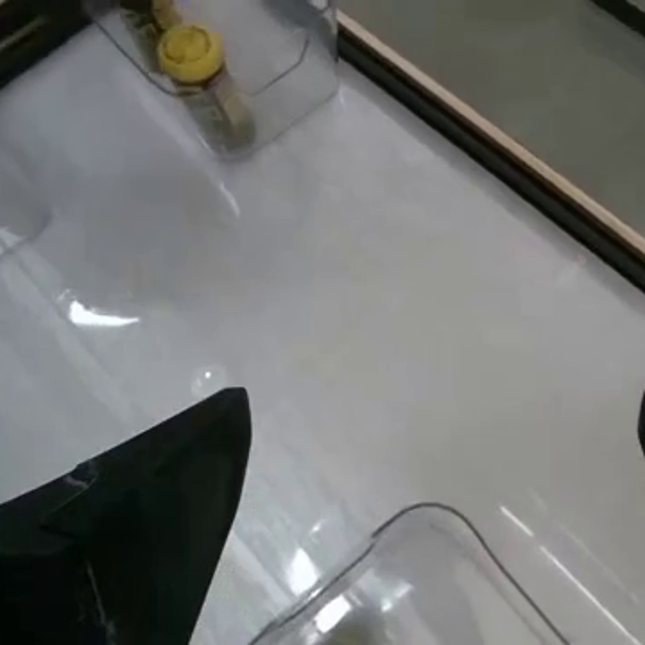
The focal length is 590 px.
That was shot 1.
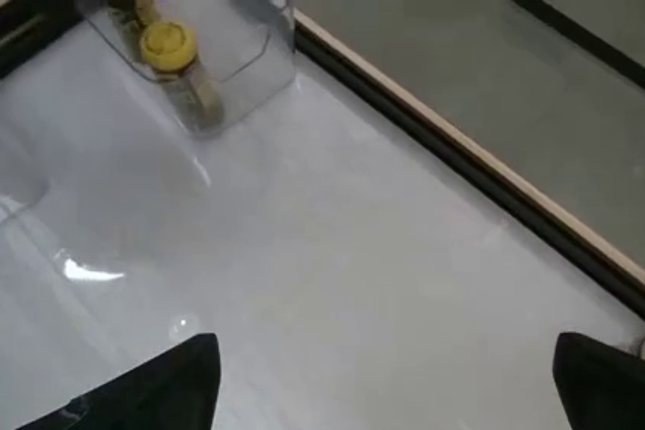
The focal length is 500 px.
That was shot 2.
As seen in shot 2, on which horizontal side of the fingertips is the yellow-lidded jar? left
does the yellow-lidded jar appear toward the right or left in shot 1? left
